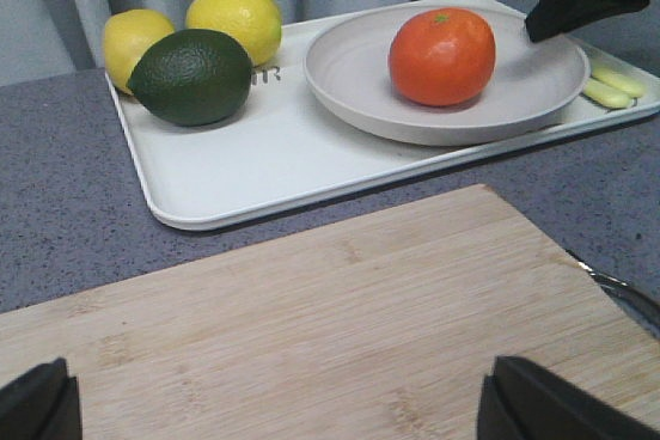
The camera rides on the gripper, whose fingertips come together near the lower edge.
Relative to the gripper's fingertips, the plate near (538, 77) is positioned twenty centimetres to the right, five centimetres up and thirty-seven centimetres forward.
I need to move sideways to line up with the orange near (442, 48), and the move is eleven centimetres to the right.
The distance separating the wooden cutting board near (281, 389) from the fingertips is twelve centimetres.
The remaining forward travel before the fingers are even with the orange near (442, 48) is thirty-one centimetres.
